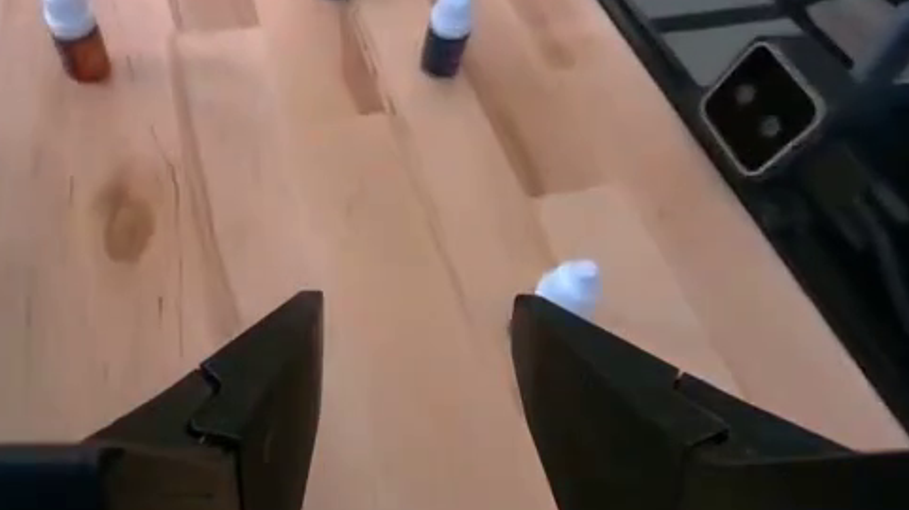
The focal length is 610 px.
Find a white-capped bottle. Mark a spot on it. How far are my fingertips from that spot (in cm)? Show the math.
Where the fingertips would meet: at (429, 326), depth ~ 11.0 cm
White-capped bottle: at (567, 284), depth ~ 18.5 cm
Ahead = object depth - fingertip depth = 18.5 - 11.0 = 7.5 cm
Right of the fingertips ~ 4.9 cm
Down from the fingertips ~ 0.0 cm
Straight-line distance = sqrt(ahead**2 + right**2 + down**2) = sqrt(7.5**2 + 4.9**2 + 0.0**2) = 9.0 cm
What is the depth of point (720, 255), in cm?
24.6
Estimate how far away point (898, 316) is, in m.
0.228
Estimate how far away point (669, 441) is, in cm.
6.2
